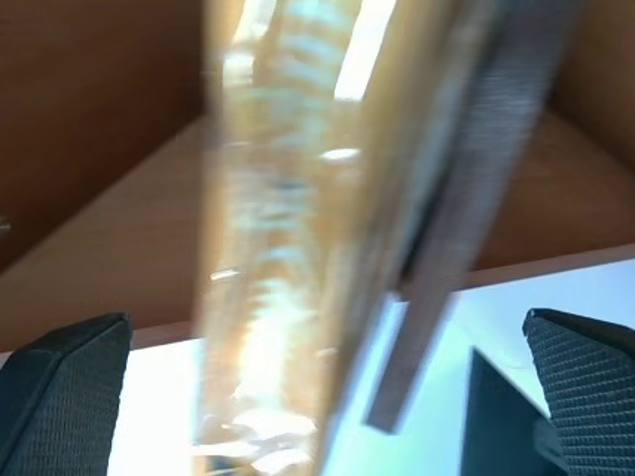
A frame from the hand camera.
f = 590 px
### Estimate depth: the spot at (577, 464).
92mm

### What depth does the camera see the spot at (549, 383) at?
103mm

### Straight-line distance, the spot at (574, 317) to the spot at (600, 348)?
12mm

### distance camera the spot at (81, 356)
80mm

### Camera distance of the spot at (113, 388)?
91mm

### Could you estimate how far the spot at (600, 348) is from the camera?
87mm

